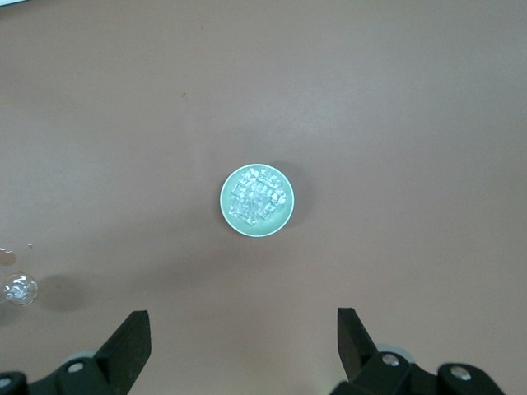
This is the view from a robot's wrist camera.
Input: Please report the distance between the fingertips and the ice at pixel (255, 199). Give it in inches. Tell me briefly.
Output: The gap between the jaw tips and the ice at pixel (255, 199) is about 17.3 inches.
